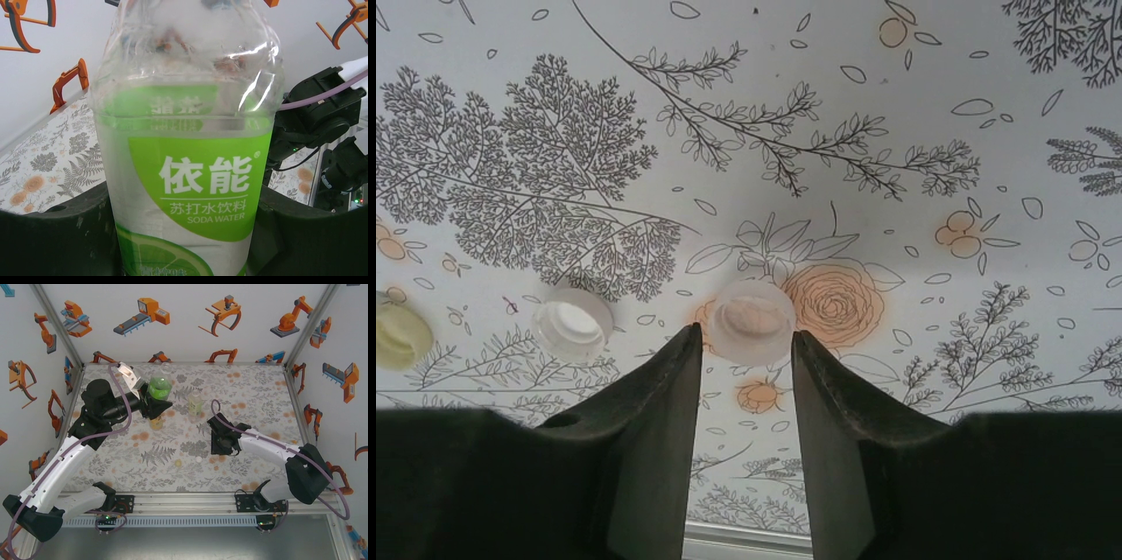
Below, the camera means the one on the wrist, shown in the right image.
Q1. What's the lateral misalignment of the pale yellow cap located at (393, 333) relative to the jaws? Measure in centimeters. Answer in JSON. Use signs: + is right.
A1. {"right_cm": -16.3}

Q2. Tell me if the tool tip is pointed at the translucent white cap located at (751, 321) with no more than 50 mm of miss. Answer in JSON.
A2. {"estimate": true}

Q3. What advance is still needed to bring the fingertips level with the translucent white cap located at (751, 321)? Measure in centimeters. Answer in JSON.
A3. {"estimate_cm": 2.0}

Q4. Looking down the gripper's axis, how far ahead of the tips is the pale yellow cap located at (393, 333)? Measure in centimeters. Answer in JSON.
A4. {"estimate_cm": 3.3}

